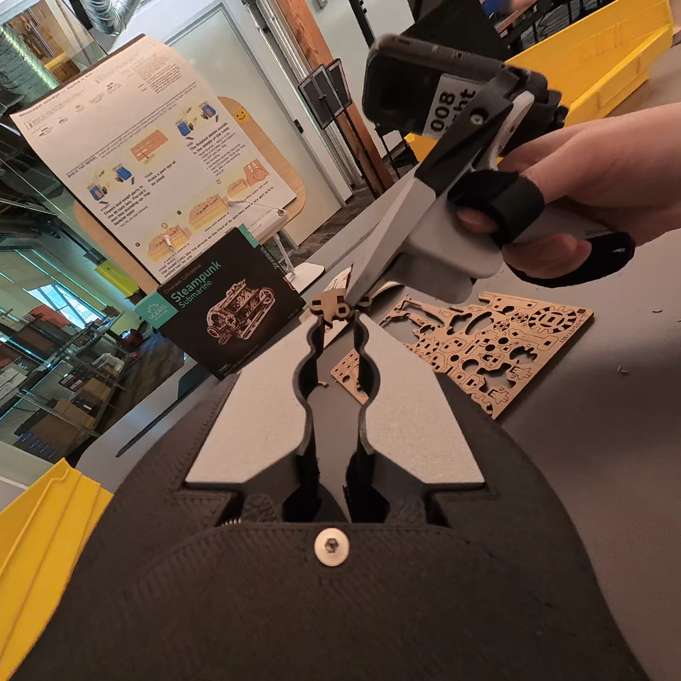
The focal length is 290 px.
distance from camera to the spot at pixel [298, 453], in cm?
about 7.0 cm
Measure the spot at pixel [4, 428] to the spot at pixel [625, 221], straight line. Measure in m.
about 4.672 m
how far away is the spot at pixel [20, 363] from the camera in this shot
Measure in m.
about 3.376 m
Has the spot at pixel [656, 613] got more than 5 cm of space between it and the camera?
yes
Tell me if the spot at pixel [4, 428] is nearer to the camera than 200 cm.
no
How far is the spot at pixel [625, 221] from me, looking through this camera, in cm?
about 15.0 cm
